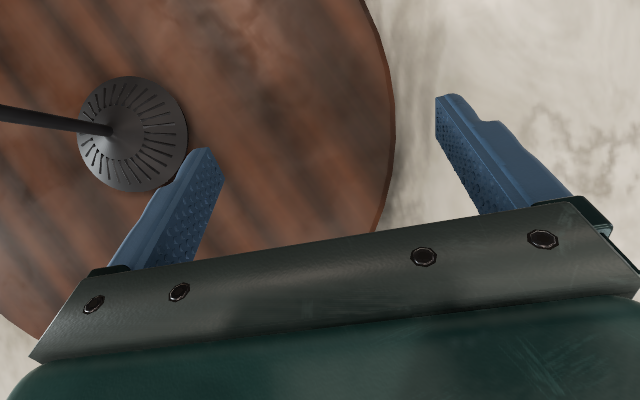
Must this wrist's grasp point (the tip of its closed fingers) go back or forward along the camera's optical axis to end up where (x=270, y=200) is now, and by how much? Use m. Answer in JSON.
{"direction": "forward", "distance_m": 0.101}

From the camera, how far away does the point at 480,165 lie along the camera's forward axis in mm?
97

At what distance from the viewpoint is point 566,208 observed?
60 mm

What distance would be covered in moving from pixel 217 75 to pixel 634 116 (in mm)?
340

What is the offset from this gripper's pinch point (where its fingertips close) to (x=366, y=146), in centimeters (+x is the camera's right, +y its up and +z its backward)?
(3.5, 1.3, -9.3)

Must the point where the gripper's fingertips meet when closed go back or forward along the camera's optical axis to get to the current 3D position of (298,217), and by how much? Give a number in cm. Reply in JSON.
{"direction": "forward", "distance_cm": 10.1}

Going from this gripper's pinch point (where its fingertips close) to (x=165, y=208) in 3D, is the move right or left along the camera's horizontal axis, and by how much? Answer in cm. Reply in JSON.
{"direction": "left", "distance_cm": 5.7}

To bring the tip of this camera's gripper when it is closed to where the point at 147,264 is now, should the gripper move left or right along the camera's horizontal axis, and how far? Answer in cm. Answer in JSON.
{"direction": "left", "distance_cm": 5.4}

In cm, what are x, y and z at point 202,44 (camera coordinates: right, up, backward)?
(-9.0, 11.9, -24.3)

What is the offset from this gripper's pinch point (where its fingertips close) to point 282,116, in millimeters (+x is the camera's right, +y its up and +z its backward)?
(-29, 37, -94)

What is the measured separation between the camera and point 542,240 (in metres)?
0.06

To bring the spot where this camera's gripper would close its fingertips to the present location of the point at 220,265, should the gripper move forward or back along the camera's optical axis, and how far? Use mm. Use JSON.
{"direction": "back", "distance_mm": 80}

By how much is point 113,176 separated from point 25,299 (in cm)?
14.1

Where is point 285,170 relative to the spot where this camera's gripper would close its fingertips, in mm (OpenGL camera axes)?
(-27, -5, -98)

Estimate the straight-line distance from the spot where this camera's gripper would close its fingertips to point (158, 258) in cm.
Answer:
8.5

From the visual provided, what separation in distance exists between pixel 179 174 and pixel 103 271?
0.05 m

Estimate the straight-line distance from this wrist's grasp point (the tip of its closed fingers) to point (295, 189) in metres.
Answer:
0.10

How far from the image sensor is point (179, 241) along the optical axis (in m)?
0.12

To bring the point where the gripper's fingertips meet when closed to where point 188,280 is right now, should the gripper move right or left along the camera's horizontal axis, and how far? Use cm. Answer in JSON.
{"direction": "left", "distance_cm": 2.9}

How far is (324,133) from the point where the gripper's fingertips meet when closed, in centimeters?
9.7
